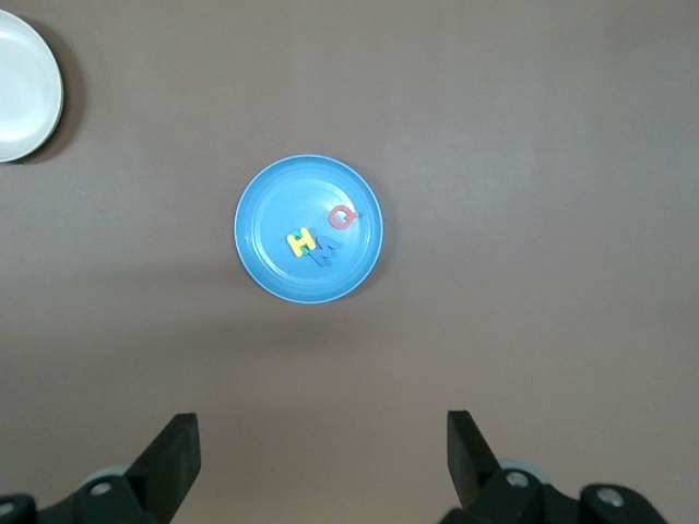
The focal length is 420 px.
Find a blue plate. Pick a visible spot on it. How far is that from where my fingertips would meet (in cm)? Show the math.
Where the fingertips would meet: at (324, 417), depth ~ 16.4 cm
Blue plate: at (304, 193), depth ~ 57.3 cm
Ahead = object depth - fingertip depth = 57.3 - 16.4 = 40.9 cm
Right of the fingertips ~ -5.4 cm
Down from the fingertips ~ -15.5 cm
Total distance = sqrt(ahead**2 + right**2 + down**2) = sqrt(40.9**2 + (-5.4)**2 + (-15.5)**2) = 44.1 cm
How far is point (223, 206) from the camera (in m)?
0.587
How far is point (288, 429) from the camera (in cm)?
61.9
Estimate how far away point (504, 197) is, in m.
0.570
